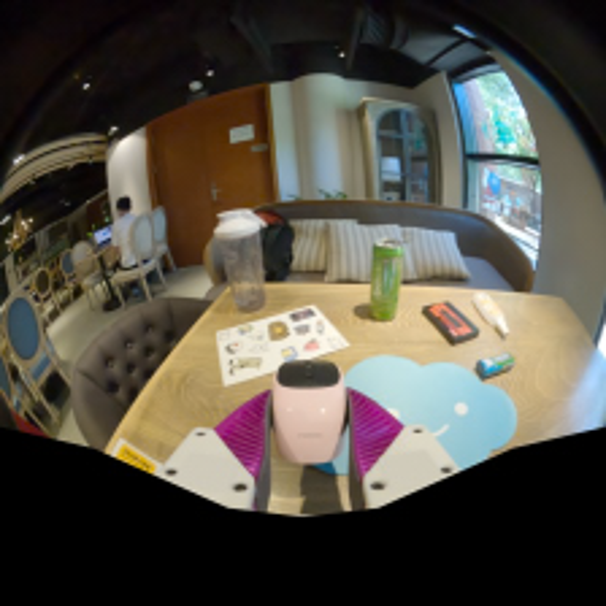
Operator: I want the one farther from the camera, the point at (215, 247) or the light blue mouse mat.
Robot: The point at (215, 247)
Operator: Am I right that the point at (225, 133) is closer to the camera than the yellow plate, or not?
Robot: I can't tell, because I don't see any yellow plate.
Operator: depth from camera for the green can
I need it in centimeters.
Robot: 40 cm
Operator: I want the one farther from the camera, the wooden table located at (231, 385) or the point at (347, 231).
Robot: The point at (347, 231)
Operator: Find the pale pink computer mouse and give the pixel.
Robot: (309, 412)
